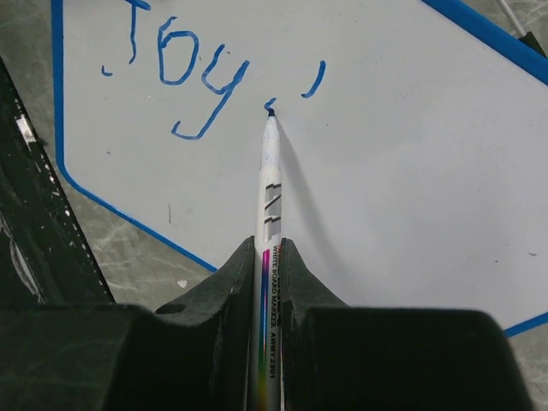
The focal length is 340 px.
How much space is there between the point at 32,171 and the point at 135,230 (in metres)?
0.122

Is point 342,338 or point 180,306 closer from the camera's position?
point 342,338

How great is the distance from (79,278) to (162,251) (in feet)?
0.299

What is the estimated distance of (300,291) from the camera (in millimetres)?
89

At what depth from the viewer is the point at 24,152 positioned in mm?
342

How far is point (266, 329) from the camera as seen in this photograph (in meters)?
0.109

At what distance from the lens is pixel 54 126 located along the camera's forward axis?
1.068 feet

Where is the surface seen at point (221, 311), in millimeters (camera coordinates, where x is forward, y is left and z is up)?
(73, 13, -23)

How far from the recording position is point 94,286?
1.145 feet

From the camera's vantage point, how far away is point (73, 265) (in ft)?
1.139

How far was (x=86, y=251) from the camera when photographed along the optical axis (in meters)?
0.348

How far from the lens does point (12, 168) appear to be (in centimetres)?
34.1

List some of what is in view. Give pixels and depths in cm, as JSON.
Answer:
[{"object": "marker", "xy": [270, 171], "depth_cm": 13.8}]

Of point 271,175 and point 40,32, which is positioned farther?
point 40,32

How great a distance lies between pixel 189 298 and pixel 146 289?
300 mm

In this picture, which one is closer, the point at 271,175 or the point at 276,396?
the point at 276,396

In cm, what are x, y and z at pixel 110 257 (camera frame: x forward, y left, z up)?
(34.9, 17.8, -5.6)

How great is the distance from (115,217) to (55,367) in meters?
0.352
